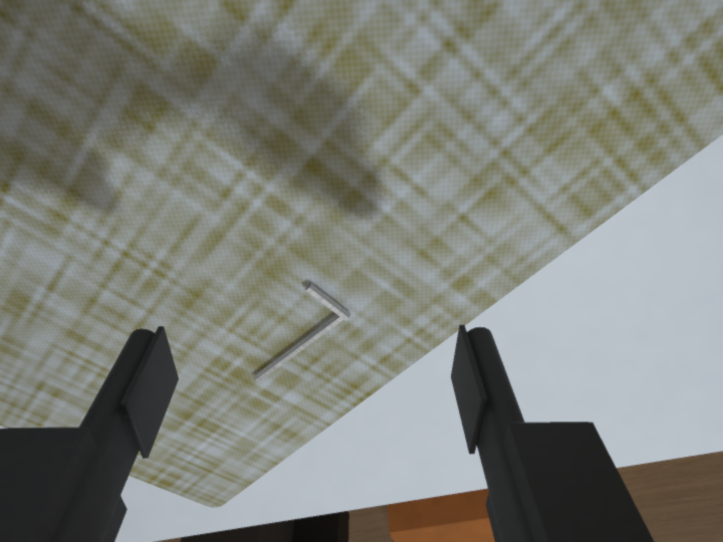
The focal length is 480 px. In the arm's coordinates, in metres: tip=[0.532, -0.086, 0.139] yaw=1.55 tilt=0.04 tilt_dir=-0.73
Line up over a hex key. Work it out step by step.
Hex key: at (312, 335)
Spot straight below the gripper: (327, 239)
Gap right in the image ≈ -0.008 m
Gap up in the image ≈ -0.050 m
Image right, in the arm's axes = (cos(yaw), sin(yaw)) = (cos(1.55), sin(1.55)) = (0.021, 1.000)
Image up, in the arm's axes = (-sin(yaw), cos(yaw)) = (-1.000, 0.021)
Move = gap right × image right + gap up × image up = -0.008 × (0.021, 1.000) + (-0.050) × (-1.000, 0.021) = (0.050, -0.009) m
Target = tip + move = (0.532, -0.086) + (0.050, -0.009) = (0.582, -0.095) m
Distance to move = √(0.050² + (-0.009)²) = 0.051 m
Lined up before the move (within 0.02 m)? 0.051 ≥ 0.02, so no
